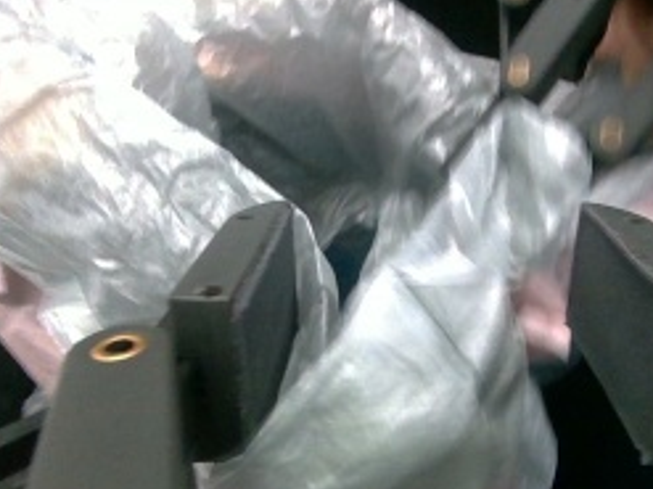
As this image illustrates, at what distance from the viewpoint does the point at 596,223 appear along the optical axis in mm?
102

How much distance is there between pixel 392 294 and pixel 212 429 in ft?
0.204

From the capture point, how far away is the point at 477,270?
0.448 feet

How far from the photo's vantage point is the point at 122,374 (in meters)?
0.071

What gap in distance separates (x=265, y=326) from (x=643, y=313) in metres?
0.060

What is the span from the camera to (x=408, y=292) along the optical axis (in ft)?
0.447

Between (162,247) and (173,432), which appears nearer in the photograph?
(173,432)

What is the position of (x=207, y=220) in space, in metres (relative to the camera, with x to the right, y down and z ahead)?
(-0.027, -0.005, 0.140)

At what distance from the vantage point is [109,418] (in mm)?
63

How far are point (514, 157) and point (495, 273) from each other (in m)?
0.032

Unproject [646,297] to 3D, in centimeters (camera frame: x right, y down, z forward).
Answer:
(4.9, 0.8, 8.3)

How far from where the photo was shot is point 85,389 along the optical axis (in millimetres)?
69

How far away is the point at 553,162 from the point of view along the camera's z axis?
0.143 meters

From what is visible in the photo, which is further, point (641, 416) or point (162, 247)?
point (162, 247)

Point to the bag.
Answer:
(107, 146)

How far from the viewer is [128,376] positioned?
0.070 meters

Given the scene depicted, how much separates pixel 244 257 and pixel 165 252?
2.01 inches

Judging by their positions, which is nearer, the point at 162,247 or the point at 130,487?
the point at 130,487
